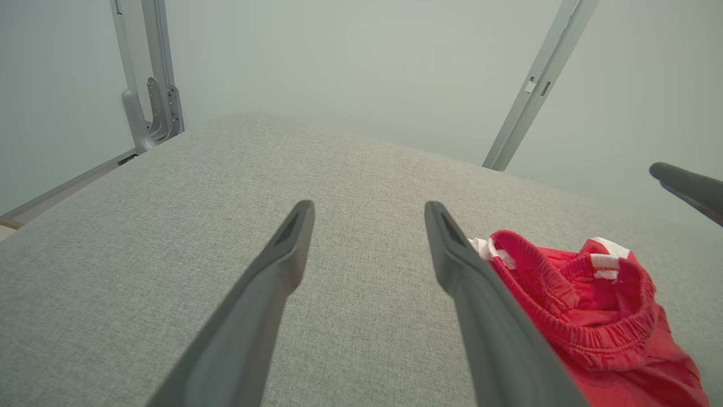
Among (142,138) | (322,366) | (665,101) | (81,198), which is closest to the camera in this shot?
(322,366)

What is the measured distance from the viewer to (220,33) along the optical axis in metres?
0.636

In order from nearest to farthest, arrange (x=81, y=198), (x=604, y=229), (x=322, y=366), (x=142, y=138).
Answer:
(x=322, y=366), (x=81, y=198), (x=604, y=229), (x=142, y=138)

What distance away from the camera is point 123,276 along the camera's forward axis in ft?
0.627

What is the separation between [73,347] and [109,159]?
2.189 feet

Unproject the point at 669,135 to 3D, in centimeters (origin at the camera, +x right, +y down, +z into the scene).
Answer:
(70.6, -13.5, 59.5)

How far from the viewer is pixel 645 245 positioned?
14.35 inches

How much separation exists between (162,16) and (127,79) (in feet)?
0.564

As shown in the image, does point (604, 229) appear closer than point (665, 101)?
Yes

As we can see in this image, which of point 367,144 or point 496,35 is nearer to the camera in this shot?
point 367,144

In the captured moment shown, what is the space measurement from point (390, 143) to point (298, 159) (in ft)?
0.557

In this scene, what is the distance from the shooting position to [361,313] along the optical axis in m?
0.206

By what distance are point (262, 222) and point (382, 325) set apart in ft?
0.453

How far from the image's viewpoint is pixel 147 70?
2.278 feet

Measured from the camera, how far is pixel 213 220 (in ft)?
0.809

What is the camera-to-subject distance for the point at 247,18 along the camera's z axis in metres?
0.609

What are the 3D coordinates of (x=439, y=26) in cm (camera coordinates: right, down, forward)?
(16.5, -35.4, 57.5)

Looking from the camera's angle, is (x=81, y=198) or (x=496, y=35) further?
(x=496, y=35)

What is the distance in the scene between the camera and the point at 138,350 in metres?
0.161

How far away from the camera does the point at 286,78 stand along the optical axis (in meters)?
0.676

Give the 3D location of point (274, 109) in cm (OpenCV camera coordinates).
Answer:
(-22.9, -22.5, 72.8)

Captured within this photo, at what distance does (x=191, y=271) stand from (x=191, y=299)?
0.025 meters

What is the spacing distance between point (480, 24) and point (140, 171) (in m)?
0.647
